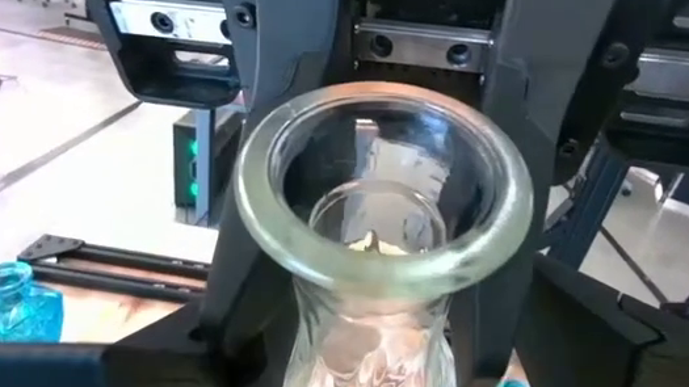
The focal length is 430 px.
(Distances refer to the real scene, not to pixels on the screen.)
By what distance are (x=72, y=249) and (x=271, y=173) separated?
72.3cm

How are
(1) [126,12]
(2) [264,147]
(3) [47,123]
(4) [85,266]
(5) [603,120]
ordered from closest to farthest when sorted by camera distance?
(2) [264,147]
(5) [603,120]
(1) [126,12]
(4) [85,266]
(3) [47,123]

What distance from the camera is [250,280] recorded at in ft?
0.22

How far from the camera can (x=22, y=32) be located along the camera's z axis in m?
4.74

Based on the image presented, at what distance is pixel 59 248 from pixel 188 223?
1626mm

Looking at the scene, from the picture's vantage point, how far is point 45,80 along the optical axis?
369.5 centimetres

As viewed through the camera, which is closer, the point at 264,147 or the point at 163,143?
the point at 264,147

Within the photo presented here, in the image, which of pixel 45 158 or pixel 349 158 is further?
pixel 45 158

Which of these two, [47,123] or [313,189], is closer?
[313,189]

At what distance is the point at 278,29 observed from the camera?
0.08 m

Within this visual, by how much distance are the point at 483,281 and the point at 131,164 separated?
2.99m

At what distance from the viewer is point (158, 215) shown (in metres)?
2.29

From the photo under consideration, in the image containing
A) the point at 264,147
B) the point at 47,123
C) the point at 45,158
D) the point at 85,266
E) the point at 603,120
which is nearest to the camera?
the point at 264,147

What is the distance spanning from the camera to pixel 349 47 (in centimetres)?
9.5

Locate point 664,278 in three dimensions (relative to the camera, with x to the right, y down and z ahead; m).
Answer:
(2.050, 0.547, 2.595)

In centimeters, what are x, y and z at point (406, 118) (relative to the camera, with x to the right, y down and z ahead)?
(1.1, -1.3, 7.2)

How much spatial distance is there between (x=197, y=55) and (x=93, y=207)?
2486mm

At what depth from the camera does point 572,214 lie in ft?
1.65

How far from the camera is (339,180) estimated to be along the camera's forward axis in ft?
0.25

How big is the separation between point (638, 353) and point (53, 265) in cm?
74.5

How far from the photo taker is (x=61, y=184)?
2.42 metres

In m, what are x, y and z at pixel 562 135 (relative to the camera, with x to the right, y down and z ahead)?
(0.051, -0.014, 0.097)

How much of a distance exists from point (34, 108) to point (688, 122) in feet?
12.93
